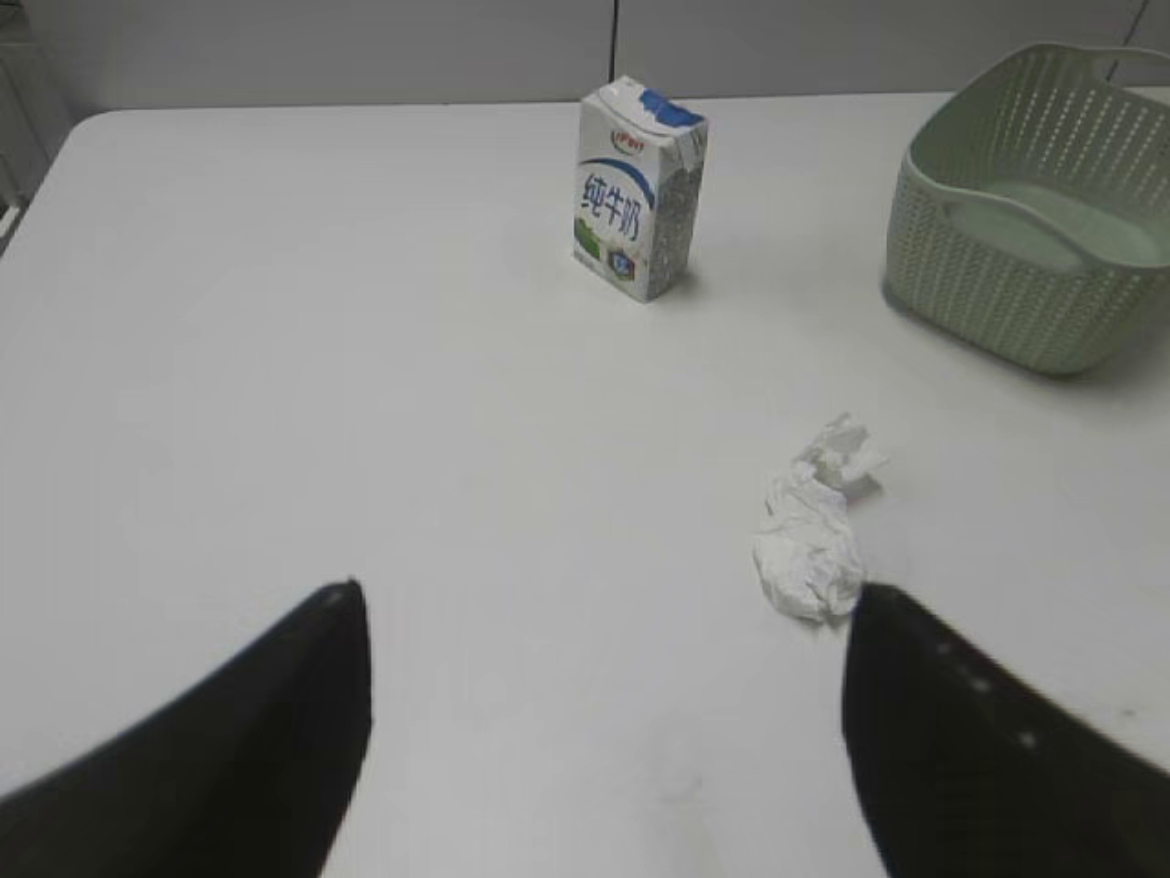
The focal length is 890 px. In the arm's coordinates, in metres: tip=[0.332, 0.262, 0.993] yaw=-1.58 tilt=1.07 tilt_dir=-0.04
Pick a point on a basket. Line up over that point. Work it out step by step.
Basket: pixel (1030, 242)
Where the gripper would land: below the image
Offset right in the image ≈ 0.222 m
Offset up in the image ≈ 0.304 m
Image right, in the arm's axes = (cos(yaw), sin(yaw)) = (cos(-1.58), sin(-1.58)) = (-0.009, -1.000)
Image up, in the arm's axes = (-sin(yaw), cos(yaw)) = (1.000, -0.009)
Move = offset right · image right + offset up · image up = 0.222 · (-0.009, -1.000) + 0.304 · (1.000, -0.009) = (0.302, -0.225) m
Target = tip + move = (0.332, 0.262) + (0.302, -0.225) = (0.634, 0.037) m
Distance to move = √(0.302² + (-0.225)²) = 0.377 m
Lined up already (within 0.02 m)? 0.377 ≥ 0.02, so no
